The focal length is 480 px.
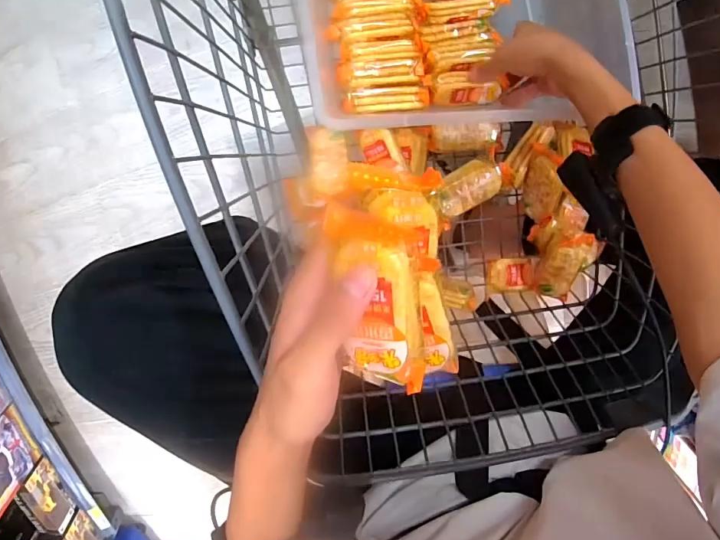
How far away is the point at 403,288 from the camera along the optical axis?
0.222 metres

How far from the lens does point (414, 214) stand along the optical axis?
0.250 metres

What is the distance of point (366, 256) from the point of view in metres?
0.213

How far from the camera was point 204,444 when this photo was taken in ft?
1.113

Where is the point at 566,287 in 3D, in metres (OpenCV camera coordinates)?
(0.234, 0.017, 0.499)

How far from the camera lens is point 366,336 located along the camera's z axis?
236mm

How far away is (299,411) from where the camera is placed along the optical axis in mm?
217

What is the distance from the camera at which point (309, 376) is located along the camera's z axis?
0.694 ft

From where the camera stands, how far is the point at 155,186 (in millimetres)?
967

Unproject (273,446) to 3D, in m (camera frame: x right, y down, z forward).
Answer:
(-0.045, 0.094, 0.237)

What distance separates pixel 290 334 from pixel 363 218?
0.220 ft

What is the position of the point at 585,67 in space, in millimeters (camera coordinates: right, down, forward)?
(175, -156, 310)

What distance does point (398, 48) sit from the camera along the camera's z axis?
450mm
